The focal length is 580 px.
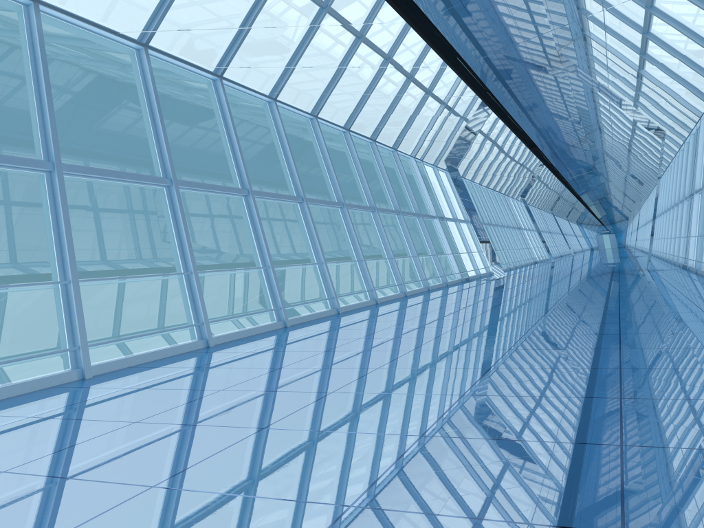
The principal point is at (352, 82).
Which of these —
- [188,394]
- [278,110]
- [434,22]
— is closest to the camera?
[188,394]

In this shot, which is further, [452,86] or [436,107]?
[436,107]

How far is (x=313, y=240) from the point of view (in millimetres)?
11709

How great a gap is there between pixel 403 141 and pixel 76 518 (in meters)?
15.3

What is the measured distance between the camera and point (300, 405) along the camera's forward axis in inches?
161

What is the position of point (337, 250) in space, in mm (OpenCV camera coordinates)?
(-815, 9719, 33678)

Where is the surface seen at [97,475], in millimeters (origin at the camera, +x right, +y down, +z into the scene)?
(-1279, 1973, 2924)

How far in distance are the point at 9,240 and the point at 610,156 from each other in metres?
48.1

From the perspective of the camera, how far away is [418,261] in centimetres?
1673

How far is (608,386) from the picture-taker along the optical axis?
13.0 feet

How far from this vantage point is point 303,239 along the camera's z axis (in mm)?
35488

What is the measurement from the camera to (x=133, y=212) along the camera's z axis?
1805 inches

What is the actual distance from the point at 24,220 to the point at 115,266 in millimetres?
10317

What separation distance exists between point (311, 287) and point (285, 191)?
21.7ft

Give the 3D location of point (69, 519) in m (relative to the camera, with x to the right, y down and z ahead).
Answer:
(-1.17, 1.81, 2.41)

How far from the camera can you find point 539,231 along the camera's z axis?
38819mm

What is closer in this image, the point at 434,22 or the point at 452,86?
the point at 434,22

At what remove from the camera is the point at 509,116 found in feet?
41.1

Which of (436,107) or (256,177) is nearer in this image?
(436,107)

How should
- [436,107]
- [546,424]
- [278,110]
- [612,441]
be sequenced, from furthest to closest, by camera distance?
[278,110], [436,107], [546,424], [612,441]

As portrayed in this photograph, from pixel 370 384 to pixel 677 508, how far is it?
9.19 feet

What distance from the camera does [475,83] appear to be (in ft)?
32.7

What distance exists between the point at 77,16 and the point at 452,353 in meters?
6.45
